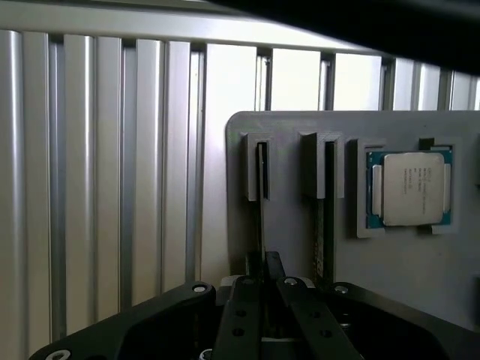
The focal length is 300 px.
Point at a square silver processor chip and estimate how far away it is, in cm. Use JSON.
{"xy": [414, 180], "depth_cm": 17.0}
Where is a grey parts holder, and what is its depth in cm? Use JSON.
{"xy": [427, 270], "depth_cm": 19.0}
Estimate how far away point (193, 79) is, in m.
0.177
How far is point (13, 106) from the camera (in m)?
0.166
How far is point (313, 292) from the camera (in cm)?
10.7
